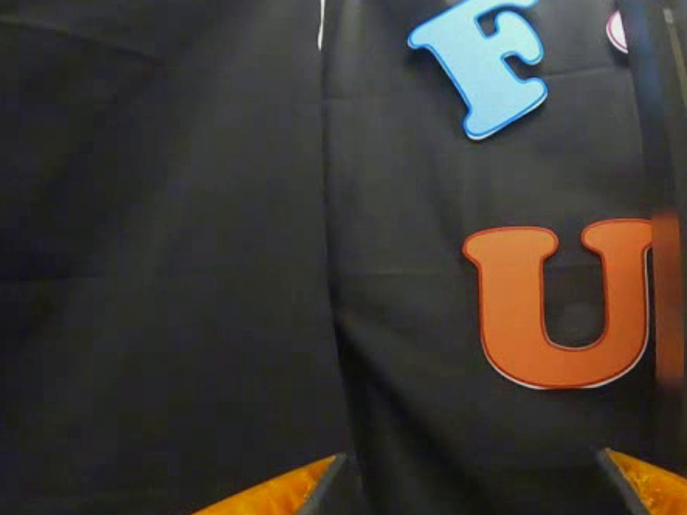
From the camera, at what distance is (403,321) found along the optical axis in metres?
0.880

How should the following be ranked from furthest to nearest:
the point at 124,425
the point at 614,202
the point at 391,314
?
the point at 391,314 > the point at 614,202 > the point at 124,425

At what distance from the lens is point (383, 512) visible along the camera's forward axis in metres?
0.922

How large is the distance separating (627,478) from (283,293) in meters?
0.714

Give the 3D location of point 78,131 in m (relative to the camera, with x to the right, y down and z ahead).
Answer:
(-0.353, -0.172, 0.554)

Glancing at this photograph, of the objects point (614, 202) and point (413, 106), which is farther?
point (413, 106)

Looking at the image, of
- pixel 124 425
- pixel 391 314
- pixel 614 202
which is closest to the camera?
pixel 124 425

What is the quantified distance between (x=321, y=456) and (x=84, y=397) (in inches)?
17.38

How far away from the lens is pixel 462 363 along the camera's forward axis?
0.837 meters

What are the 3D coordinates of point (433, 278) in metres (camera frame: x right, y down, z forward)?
(0.157, 0.042, 0.862)

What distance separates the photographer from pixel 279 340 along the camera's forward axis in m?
0.788

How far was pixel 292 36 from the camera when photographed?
2.760ft

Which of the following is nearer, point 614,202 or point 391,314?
point 614,202

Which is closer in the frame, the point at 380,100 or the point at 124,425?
the point at 124,425

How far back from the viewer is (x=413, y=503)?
35.11 inches

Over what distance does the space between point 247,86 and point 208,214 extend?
0.831 ft

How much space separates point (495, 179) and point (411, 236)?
7.45 inches

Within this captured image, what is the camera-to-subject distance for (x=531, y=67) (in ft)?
2.595

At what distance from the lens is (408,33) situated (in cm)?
88.5

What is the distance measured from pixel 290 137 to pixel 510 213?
41.3 cm

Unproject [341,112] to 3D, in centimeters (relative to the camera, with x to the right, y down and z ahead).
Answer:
(-1.4, -31.2, 91.7)

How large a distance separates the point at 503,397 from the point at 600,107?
61.1 cm

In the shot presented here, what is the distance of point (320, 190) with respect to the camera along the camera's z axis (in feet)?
2.927
